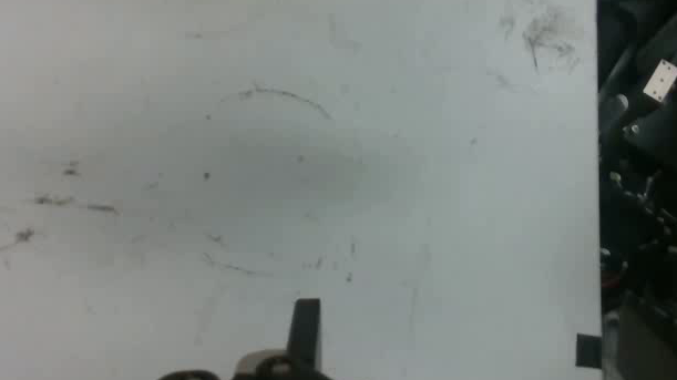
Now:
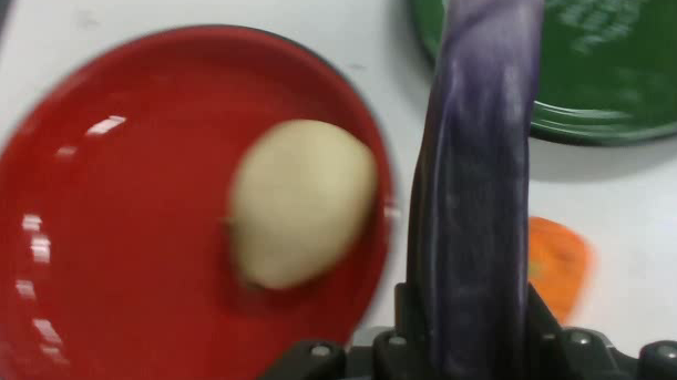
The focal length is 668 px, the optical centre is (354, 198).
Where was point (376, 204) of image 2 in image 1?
out of view
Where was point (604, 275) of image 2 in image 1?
out of view
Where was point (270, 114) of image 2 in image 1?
out of view
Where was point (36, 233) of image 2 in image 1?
out of view
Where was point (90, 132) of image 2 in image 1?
out of view
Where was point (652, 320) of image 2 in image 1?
out of view
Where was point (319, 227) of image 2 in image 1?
out of view
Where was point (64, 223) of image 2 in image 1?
out of view
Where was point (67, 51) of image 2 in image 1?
out of view
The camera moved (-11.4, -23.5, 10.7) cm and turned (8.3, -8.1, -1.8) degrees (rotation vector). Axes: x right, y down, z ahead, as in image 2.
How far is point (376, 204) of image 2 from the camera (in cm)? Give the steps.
In image 1: out of view, so can't triangulate
Depth by eye ≈ 35.7 cm
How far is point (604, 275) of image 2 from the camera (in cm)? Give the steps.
In image 1: out of view, so can't triangulate
Depth by eye ≈ 35.7 cm
